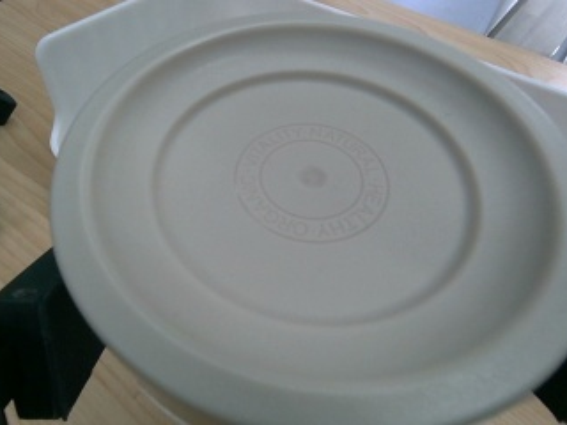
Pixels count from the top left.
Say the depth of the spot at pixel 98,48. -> The depth is 0.193 metres.
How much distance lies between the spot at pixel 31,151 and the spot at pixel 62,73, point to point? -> approx 0.098 metres
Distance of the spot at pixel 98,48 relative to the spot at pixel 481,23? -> Just about 1.727 metres.
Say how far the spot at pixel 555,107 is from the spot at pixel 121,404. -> Somewhere around 0.228 metres.
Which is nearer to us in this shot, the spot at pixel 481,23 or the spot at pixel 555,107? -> That's the spot at pixel 555,107.
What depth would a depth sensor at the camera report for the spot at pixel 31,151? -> It's about 0.248 metres away.
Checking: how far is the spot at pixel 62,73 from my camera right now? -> Approximately 0.179 metres.
